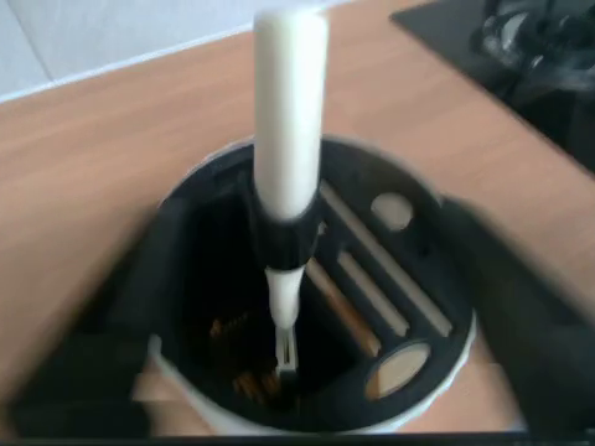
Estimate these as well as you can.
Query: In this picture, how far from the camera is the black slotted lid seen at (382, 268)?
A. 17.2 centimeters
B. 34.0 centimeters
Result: A.
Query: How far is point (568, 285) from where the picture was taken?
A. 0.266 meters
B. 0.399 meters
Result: B.
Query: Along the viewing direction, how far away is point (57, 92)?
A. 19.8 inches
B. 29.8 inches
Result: A.
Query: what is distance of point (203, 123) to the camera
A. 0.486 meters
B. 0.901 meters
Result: A.
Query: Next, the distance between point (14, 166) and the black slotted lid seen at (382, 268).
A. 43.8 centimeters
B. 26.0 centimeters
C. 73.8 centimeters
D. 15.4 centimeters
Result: A.
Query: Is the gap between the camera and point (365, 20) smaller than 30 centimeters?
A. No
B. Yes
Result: A.
